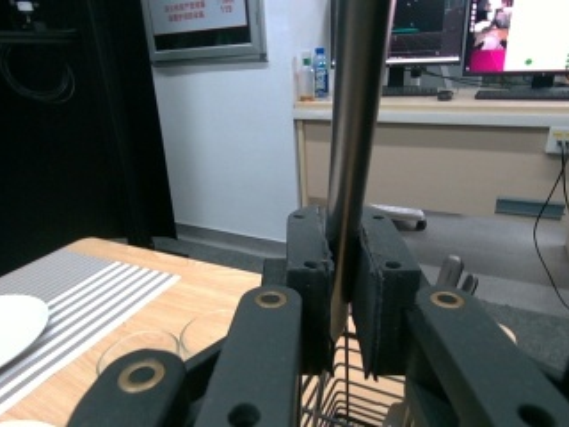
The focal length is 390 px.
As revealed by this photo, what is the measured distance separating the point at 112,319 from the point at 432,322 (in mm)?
576

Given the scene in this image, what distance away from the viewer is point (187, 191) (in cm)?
204.6

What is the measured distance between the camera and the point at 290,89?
5.134ft

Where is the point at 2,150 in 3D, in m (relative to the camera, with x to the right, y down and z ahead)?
(-1.043, -0.234, 1.467)

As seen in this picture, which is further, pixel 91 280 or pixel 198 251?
pixel 198 251

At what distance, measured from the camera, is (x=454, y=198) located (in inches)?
56.99

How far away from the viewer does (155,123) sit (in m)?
1.637

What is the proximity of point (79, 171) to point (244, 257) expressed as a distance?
823mm

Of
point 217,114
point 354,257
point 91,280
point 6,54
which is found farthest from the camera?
point 217,114

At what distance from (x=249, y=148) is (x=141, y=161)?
481mm

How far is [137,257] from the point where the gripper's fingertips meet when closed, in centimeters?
68.0

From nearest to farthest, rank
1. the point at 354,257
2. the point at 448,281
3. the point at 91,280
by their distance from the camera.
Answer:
the point at 354,257 → the point at 448,281 → the point at 91,280

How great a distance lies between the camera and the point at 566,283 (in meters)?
1.520

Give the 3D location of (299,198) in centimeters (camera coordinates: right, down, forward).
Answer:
(7.1, -6.8, 174.8)

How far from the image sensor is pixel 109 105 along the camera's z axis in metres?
1.565

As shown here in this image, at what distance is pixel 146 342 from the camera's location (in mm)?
504

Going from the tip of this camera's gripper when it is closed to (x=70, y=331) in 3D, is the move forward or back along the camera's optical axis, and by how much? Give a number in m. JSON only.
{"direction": "forward", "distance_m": 0.423}

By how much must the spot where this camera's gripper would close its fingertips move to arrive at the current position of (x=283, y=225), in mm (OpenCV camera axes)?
(-15, 49, 1742)

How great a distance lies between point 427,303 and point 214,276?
601 mm

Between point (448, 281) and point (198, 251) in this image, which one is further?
point (198, 251)

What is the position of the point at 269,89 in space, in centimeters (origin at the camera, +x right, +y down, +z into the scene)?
(-6.1, -51.3, 160.7)

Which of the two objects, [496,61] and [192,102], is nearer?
[496,61]

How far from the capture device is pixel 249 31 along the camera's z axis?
1.535 metres

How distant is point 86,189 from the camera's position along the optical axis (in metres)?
1.745

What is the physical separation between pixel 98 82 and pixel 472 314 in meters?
1.734

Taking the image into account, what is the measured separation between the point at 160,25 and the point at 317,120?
828 millimetres

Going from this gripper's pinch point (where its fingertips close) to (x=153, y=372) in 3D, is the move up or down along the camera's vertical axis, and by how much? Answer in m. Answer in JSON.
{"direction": "down", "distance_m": 0.017}
